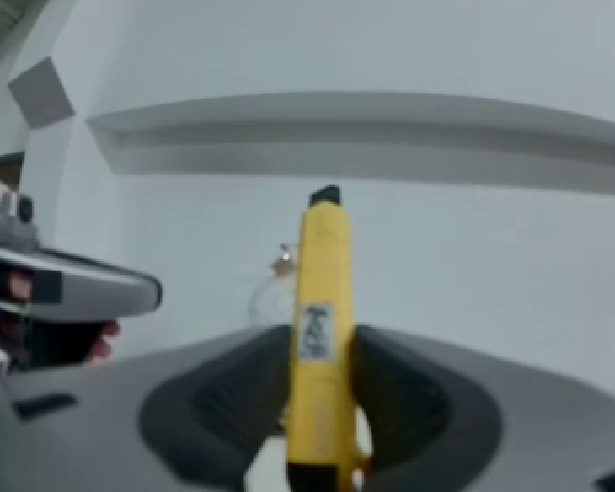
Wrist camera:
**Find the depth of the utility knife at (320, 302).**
124 mm

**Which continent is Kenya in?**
Kenya is in Africa.

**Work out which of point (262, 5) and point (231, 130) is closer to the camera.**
Point (262, 5)

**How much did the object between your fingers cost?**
I can't tell its price from the photo.

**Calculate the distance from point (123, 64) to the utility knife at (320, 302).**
895 mm

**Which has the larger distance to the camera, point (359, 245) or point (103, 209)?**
Point (103, 209)

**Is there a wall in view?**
Yes, there is

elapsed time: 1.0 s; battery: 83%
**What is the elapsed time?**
1.0 s

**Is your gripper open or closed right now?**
Closed on an object

